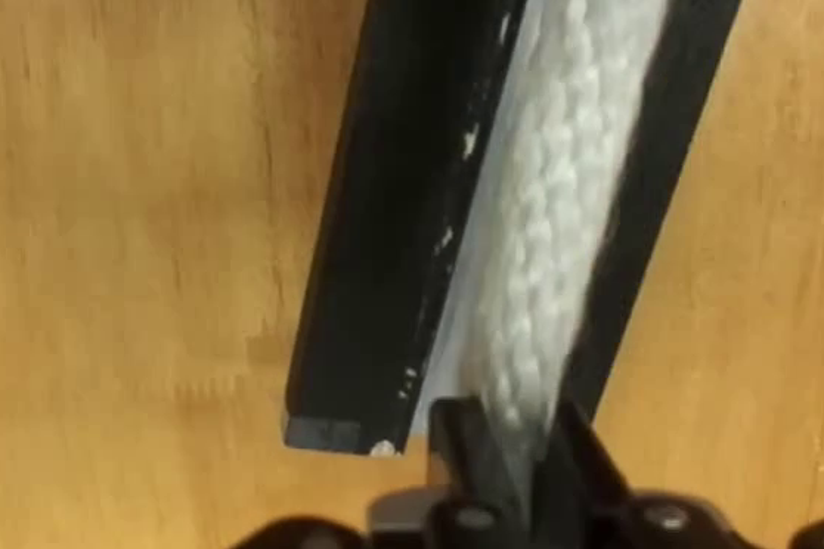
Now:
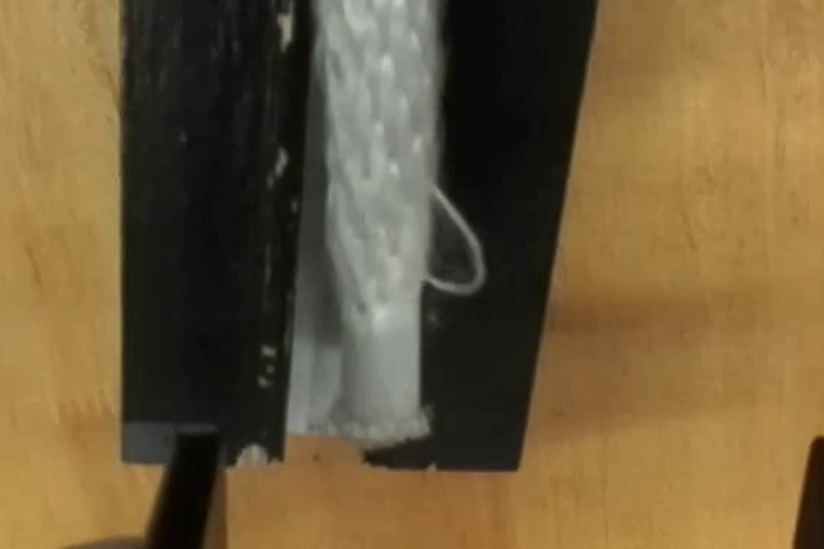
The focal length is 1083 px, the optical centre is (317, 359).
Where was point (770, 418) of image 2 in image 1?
[728, 446]
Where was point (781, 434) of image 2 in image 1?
[735, 460]
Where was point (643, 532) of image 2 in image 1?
hidden
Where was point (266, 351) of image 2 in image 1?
[409, 372]
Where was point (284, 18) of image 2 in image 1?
[469, 135]
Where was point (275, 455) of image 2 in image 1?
[399, 449]
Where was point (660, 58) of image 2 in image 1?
[689, 164]
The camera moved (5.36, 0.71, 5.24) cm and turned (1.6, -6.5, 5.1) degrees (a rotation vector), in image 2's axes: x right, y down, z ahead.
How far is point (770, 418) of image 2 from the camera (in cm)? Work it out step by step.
In image 1: (728, 446)
Lens distortion: small
With the camera's turn undone = (728, 446) rotated by (-1.6, 6.5, -5.1) degrees = (885, 437)
Shift in x = 885 - 770 = 115 px
Pixels from centre = 885 - 317 = 568 px
Depth = (focal length * move right - pixels from centre * move ahead) / shift = (1083 * 5.36 - 568 * 5.24) / 115 = (5804.88 - 2976.32) / 115 = 2828.56 / 115 = 24.6 cm
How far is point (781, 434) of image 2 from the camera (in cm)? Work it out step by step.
In image 1: (735, 460)
Lens distortion: small
With the camera's turn undone = (735, 460) rotated by (-1.6, 6.5, -5.1) degrees = (894, 451)
Shift in x = 894 - 781 = 113 px
Pixels from centre = 894 - 317 = 577 px
Depth = (focal length * move right - pixels from centre * move ahead) / shift = (1083 * 5.36 - 577 * 5.24) / 113 = (5804.88 - 3023.48) / 113 = 2781.4 / 113 = 24.6 cm
